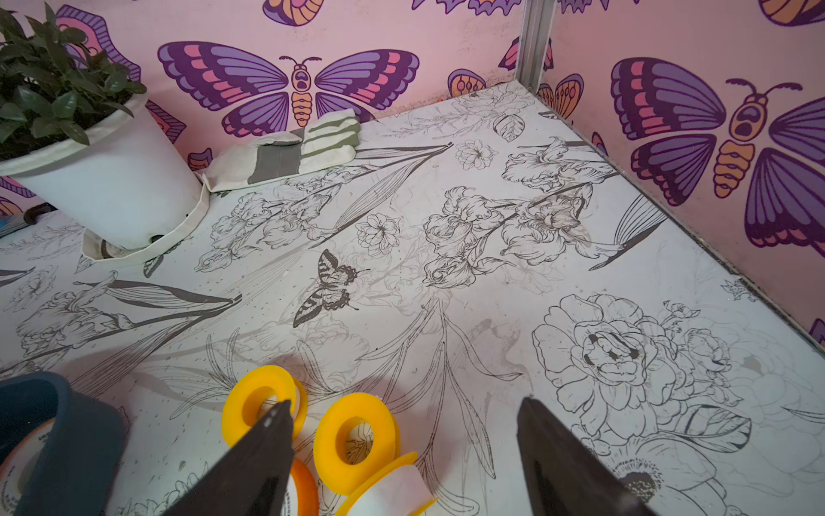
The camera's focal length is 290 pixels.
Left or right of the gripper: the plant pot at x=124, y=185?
left
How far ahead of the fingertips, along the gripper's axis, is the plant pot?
10.3 inches
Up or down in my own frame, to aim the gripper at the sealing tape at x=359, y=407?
down
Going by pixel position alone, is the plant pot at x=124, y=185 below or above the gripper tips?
above
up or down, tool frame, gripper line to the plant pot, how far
up: 0.2 inches
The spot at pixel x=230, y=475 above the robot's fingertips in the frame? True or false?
false
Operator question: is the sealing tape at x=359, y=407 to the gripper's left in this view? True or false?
true
